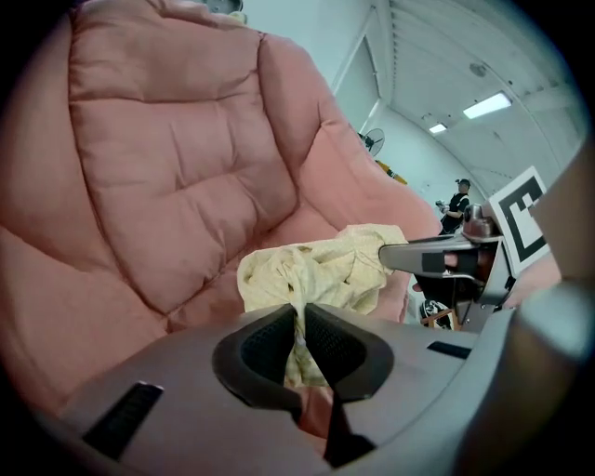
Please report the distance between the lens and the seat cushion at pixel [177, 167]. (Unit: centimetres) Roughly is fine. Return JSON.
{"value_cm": 15}
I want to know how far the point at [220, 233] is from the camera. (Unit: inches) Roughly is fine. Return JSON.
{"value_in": 8}
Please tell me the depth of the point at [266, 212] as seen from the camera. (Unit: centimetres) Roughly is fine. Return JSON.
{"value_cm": 28}
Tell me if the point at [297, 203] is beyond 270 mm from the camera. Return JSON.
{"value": true}
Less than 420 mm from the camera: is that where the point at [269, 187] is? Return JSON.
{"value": true}
